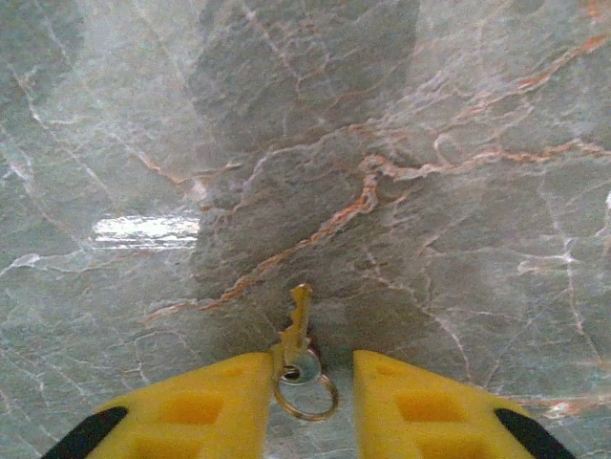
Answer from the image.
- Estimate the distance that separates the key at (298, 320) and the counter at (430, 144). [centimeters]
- 4.7 cm
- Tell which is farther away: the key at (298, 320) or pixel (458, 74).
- the key at (298, 320)
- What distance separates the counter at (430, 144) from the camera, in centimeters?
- 6.8 cm
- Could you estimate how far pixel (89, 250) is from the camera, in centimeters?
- 8.0 cm
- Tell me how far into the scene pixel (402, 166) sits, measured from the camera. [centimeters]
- 7.0 cm
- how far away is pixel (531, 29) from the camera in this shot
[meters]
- 0.060 m
